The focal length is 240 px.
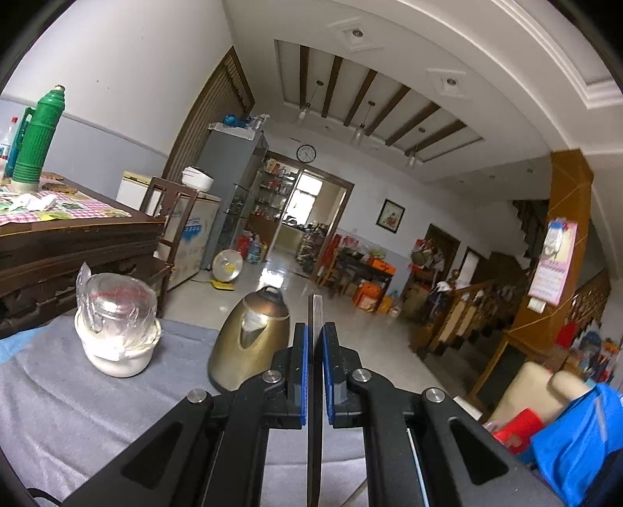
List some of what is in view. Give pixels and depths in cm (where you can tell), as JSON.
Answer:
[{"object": "thermos", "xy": [36, 137]}, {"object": "wrapped jar", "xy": [116, 332], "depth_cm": 27.2}, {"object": "grey-clothed counter", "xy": [77, 410]}, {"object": "wooden sideboard", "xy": [69, 250]}, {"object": "kettle", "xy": [252, 339], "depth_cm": 39.5}]

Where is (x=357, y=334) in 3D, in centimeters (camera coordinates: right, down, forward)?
(56.2, 80.1, 278.4)

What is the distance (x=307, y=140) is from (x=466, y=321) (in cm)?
406.7

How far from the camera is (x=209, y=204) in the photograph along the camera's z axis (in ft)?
6.763

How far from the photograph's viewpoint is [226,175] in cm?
250.1

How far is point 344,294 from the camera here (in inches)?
173.87

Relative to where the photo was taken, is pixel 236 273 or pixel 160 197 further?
pixel 236 273

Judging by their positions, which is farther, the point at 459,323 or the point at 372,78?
the point at 459,323

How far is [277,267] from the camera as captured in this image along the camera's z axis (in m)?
4.427

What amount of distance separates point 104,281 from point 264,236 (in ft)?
13.574

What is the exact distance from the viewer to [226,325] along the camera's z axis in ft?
1.416

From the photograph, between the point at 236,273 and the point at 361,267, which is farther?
the point at 361,267

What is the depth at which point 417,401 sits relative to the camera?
0.065m

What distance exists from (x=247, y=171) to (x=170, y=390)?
2.785 m

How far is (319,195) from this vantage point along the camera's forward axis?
15.207ft

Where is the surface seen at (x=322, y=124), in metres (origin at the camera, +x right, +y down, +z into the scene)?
(0.199, -2.486, 3.624)

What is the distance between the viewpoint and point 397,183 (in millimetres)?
4367

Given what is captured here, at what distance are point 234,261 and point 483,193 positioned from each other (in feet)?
14.873
